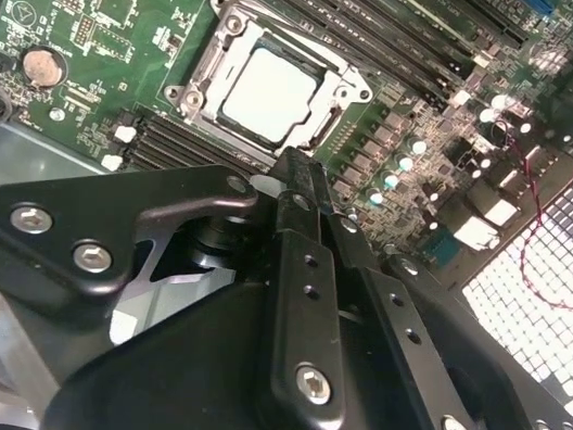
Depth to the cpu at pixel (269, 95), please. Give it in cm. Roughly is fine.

approximately 24 cm

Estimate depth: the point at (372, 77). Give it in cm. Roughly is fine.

approximately 24 cm

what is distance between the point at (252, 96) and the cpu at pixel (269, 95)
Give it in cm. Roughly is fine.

approximately 1 cm

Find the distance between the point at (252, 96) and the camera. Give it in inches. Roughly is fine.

approximately 9 in

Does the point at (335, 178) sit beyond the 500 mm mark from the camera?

no

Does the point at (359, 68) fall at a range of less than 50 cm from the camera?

yes

